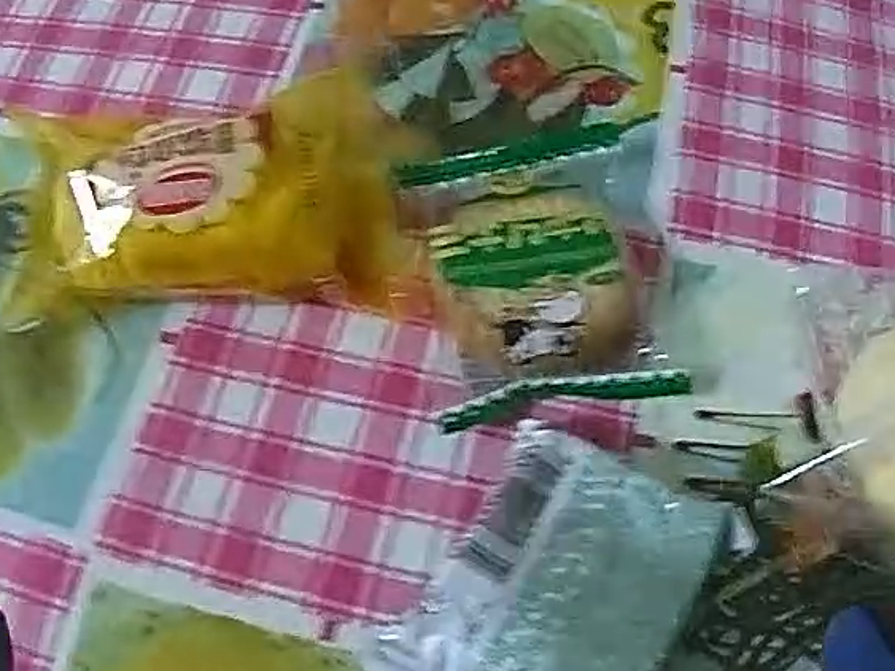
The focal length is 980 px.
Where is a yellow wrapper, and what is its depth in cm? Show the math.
Pixel: (269, 202)
Edges: (41, 234), (390, 184)
Apparent span = sqrt((390 - 41)^2 + (234 - 184)^2) = 353 px
Actual span ≈ 9.2 cm
Depth = focal length * actual span / apparent span = 980 * 9.2 / 353 = 25.5 cm
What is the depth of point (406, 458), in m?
0.242
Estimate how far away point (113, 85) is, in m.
0.301
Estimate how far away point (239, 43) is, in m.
0.305
